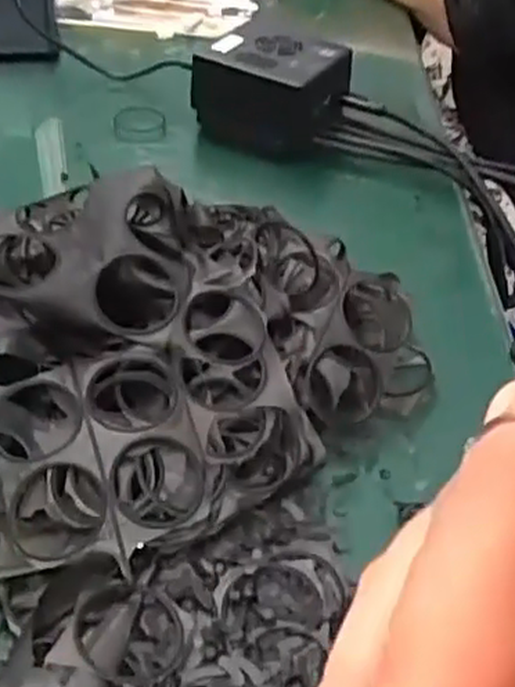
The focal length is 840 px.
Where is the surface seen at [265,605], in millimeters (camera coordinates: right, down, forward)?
(3, 88, 279)

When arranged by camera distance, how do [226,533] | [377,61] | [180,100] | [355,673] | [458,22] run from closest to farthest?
[355,673]
[226,533]
[180,100]
[458,22]
[377,61]

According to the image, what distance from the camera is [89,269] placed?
0.324 m

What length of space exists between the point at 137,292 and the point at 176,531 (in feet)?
0.329

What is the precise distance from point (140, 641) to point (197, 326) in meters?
0.122

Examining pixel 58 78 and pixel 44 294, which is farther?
pixel 58 78

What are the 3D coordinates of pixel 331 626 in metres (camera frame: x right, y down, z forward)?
(0.024, 0.093, 0.273)

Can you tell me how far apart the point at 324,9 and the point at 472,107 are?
176mm

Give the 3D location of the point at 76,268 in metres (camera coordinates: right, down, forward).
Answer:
(-0.070, -0.029, 0.325)

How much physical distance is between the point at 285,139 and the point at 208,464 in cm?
25.9

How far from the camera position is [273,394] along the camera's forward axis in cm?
31.9

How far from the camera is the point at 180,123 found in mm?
540

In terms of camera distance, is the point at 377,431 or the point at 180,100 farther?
the point at 180,100

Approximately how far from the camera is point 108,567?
27.6 centimetres

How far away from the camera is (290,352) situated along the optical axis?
1.125 feet

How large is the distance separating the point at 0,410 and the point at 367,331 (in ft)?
0.557

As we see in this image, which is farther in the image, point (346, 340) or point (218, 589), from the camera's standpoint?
point (346, 340)

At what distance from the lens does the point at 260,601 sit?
280 mm

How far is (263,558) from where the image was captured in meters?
0.291

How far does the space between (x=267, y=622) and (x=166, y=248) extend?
16.5cm

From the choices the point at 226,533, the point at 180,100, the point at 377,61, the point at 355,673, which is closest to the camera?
the point at 355,673

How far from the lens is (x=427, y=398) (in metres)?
0.362

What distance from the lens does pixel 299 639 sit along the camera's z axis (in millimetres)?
270
